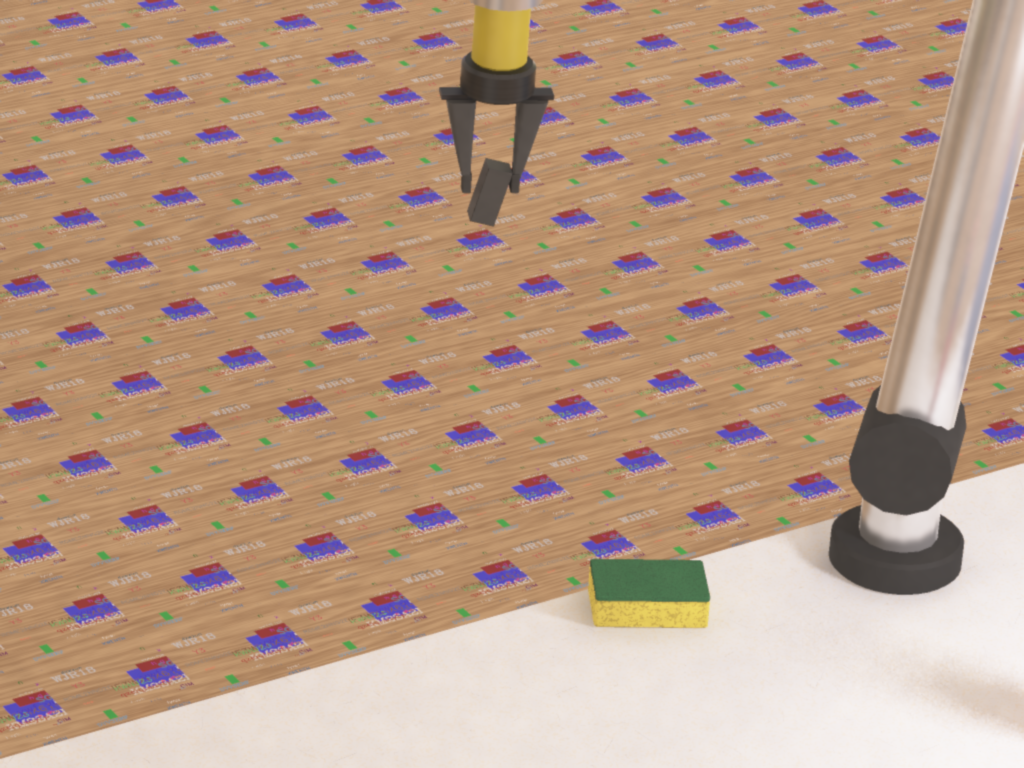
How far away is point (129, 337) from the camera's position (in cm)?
634.1

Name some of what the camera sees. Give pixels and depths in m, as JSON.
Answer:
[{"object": "sponge", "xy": [648, 593], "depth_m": 3.982}]

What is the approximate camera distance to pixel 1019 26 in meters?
3.802

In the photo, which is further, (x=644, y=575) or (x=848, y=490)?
(x=848, y=490)

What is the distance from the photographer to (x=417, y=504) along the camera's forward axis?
5.929 meters

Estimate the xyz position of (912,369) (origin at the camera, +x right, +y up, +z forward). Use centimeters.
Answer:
(39.1, 1.4, 398.8)

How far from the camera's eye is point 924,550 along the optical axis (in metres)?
4.088

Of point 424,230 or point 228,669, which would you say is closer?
point 228,669

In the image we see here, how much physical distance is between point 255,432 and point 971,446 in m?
1.081

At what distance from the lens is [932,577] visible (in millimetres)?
4071

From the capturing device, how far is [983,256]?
12.889 ft

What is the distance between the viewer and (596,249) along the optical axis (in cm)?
670.6

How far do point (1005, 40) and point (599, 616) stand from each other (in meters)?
0.685

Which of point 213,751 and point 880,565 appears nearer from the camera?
point 213,751

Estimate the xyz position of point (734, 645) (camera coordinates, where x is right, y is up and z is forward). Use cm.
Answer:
(21.6, -25.4, 397.4)

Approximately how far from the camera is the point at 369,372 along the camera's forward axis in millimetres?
6282

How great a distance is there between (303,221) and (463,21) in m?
0.913

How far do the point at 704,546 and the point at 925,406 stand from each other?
1.882m
